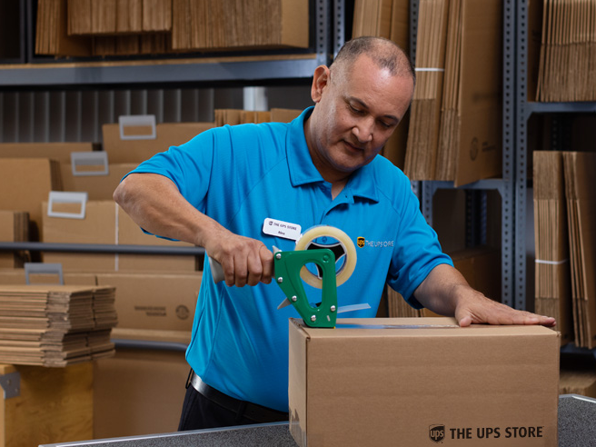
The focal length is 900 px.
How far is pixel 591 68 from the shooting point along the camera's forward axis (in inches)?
106

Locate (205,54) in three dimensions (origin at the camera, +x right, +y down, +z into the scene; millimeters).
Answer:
(-324, -594, 3207)

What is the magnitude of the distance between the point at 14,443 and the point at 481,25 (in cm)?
195

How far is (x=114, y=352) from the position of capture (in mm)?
3134

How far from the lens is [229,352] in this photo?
1.82m

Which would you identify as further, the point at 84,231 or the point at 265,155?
the point at 84,231

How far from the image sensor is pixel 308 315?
1383 mm

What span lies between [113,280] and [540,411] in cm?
209

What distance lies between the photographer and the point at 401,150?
299 centimetres

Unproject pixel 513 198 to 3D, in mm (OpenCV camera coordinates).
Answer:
(698, -81, 2883)

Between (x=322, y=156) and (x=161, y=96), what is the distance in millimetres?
2293

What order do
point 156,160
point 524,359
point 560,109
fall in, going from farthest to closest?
point 560,109
point 156,160
point 524,359

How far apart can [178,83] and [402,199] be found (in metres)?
1.88

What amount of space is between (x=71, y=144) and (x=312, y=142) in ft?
5.84

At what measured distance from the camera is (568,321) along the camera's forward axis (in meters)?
2.80

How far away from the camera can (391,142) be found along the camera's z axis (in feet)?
9.61

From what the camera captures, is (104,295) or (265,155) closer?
(265,155)

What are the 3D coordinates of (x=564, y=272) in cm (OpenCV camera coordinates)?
(83, 15, 277)

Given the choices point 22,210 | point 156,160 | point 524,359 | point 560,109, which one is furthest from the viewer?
point 22,210

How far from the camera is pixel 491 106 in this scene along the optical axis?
2959mm

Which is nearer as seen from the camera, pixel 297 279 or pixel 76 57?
pixel 297 279

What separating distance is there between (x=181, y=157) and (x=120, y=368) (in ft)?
5.31

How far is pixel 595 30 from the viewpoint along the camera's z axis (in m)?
2.70
